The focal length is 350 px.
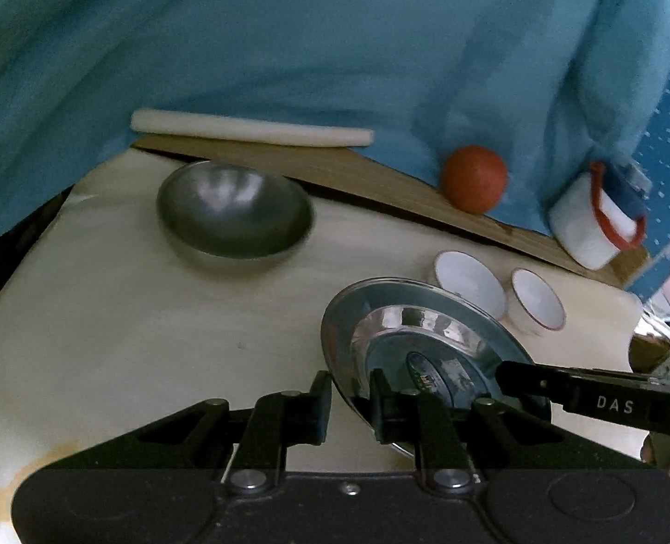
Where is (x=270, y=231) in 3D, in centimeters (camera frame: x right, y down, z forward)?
(-5.0, -3.2, 26.9)

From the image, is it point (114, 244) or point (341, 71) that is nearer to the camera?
point (114, 244)

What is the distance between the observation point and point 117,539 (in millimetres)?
34

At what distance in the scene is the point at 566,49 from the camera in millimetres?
222

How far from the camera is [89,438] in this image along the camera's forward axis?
139mm

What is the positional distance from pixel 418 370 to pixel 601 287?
0.388 metres

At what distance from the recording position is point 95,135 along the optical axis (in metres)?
0.201

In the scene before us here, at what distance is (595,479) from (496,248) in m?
0.402

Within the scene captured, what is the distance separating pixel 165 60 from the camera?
207mm

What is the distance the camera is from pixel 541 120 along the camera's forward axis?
30.0 cm

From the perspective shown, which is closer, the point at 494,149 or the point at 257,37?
the point at 257,37

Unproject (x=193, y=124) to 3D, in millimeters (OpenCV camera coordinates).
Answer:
(-117, -123, 251)

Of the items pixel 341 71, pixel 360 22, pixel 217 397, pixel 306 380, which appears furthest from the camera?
pixel 341 71

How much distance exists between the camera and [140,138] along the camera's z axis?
0.800 ft

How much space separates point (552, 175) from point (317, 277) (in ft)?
1.116

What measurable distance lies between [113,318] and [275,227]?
0.141 metres

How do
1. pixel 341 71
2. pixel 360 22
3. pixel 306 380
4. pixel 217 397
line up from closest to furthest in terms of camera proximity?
pixel 217 397
pixel 306 380
pixel 360 22
pixel 341 71

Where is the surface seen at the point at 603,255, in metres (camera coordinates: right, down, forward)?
(0.345, -0.027, 0.352)

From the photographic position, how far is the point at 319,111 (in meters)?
0.314

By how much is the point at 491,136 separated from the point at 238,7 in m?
0.276

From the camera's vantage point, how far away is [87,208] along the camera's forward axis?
9.20 inches

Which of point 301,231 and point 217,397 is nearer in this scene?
point 217,397

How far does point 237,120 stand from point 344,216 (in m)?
0.142
